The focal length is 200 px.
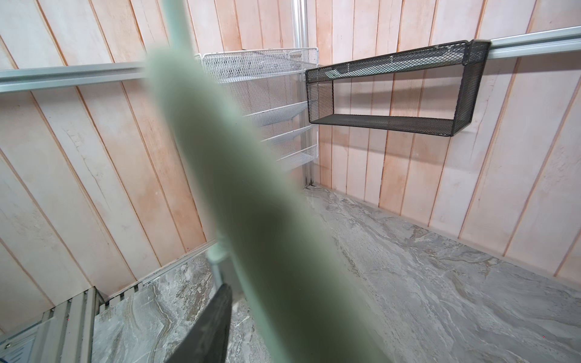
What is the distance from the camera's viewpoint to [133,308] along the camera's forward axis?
0.434 meters

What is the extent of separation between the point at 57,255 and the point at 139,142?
0.950ft

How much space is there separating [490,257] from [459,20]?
455mm

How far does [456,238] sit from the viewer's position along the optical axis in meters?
0.509

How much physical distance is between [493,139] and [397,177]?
0.683ft

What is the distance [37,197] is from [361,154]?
0.801 meters

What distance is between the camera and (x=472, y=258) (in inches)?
16.94

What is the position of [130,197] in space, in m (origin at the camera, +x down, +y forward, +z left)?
(0.047, 0.507, 0.361)

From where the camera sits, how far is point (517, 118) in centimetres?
37.9

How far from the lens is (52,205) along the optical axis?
42.5 cm

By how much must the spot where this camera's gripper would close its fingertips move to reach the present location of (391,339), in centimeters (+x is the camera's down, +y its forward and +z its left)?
(19.3, 23.1, -18.7)

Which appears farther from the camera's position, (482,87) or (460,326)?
(482,87)

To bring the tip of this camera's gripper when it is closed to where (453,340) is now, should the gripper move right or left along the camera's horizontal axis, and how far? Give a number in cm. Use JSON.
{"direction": "right", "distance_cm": 27.6}

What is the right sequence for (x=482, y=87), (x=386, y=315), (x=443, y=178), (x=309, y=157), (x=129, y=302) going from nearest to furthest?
(x=386, y=315) → (x=482, y=87) → (x=129, y=302) → (x=443, y=178) → (x=309, y=157)

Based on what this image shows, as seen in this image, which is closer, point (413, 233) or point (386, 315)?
point (386, 315)

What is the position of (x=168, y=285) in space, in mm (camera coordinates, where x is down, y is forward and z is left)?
(236, 473, 250)

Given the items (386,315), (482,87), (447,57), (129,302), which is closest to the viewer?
(447,57)

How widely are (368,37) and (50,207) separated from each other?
82.6cm

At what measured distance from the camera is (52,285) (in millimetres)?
456

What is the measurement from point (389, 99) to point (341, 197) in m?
0.314

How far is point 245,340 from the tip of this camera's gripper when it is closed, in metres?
0.340

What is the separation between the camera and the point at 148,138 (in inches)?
19.67

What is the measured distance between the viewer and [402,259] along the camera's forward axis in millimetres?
452

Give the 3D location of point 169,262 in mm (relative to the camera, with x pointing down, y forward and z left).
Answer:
(236, 605, 317)

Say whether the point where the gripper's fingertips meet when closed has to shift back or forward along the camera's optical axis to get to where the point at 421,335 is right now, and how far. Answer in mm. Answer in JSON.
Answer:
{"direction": "forward", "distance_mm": 230}

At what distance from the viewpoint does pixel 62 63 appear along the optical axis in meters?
0.384

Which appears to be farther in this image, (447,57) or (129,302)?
(129,302)
